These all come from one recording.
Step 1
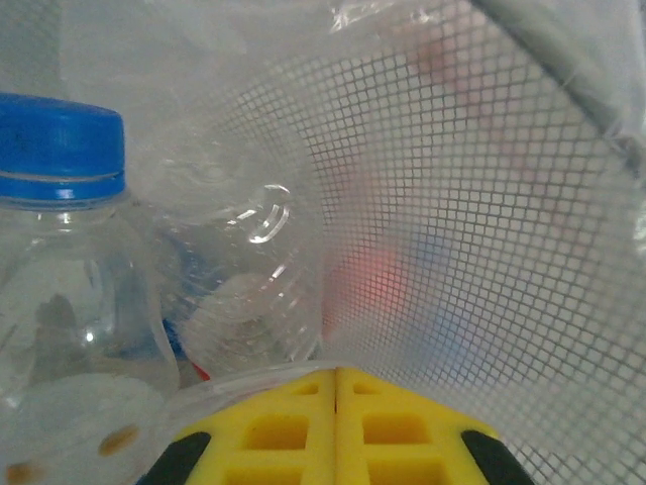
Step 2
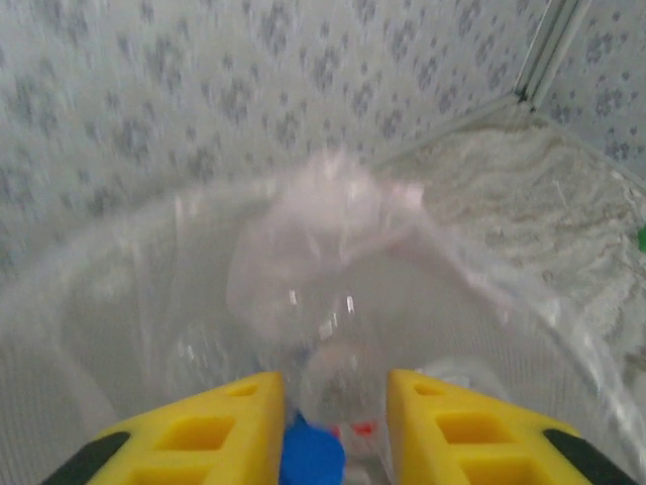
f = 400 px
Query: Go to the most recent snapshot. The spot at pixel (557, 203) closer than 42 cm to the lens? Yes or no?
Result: no
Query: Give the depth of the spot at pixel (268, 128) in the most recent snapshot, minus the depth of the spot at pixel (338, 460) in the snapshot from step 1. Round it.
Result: 43 cm
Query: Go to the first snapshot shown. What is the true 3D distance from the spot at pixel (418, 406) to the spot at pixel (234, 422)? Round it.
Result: about 3 cm
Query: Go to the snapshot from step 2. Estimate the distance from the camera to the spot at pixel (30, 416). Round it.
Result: about 15 cm
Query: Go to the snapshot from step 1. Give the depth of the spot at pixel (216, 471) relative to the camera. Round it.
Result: about 5 cm
